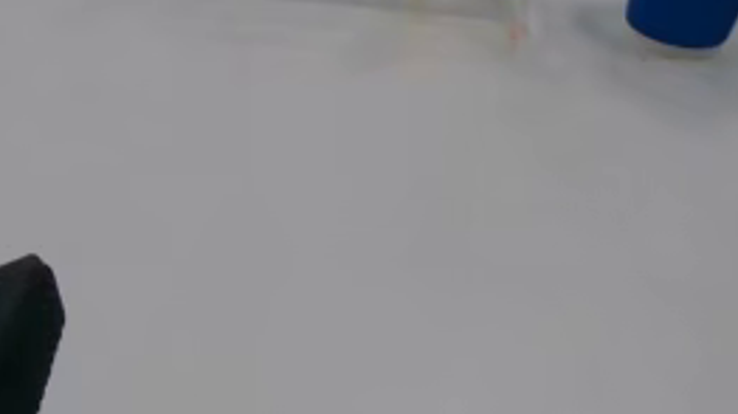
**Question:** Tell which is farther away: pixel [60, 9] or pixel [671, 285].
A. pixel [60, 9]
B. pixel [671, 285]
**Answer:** A

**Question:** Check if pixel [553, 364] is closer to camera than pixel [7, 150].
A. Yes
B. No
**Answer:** A

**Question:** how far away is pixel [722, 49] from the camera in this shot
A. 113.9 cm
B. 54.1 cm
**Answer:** B

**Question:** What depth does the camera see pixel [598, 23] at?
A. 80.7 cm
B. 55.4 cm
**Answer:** B

